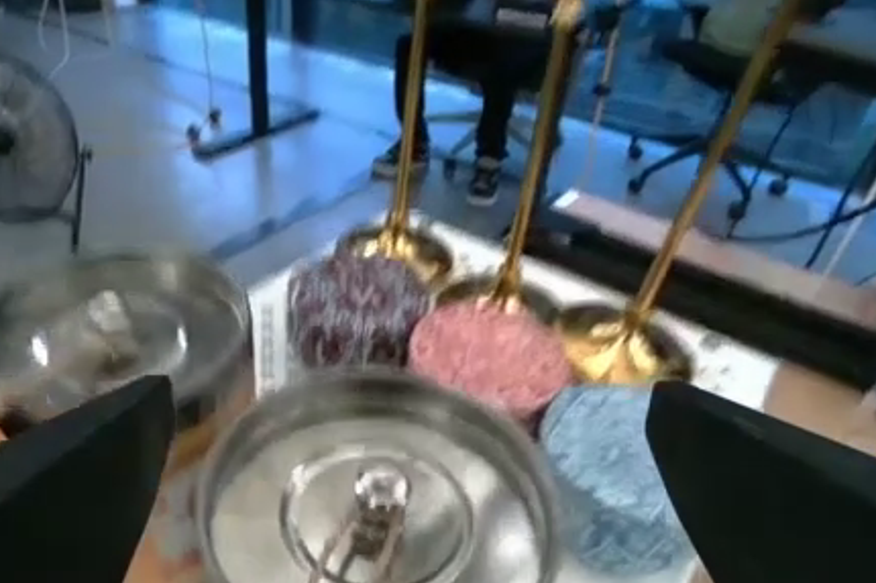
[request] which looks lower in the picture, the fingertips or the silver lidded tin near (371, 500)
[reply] the silver lidded tin near (371, 500)
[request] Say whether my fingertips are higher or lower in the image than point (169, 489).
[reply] higher
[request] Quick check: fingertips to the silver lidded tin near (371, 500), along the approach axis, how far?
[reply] 0.047 m
